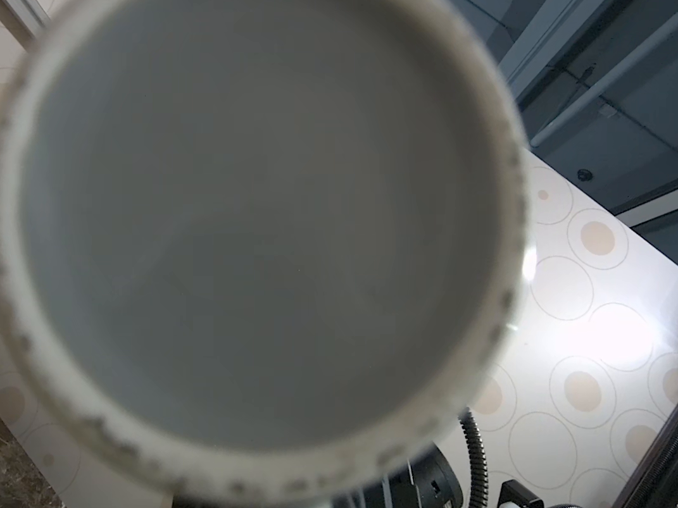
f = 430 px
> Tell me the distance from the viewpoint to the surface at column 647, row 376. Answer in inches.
Looks like 31.4 inches.
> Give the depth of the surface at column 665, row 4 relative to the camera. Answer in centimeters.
Around 242.0 centimeters.
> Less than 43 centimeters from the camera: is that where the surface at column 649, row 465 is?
no
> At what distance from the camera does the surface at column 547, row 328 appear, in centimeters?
Roughly 78.7 centimeters.
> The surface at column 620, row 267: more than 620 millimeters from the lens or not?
yes
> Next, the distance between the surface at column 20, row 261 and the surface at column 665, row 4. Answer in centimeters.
Roughly 314.0 centimeters in a straight line.
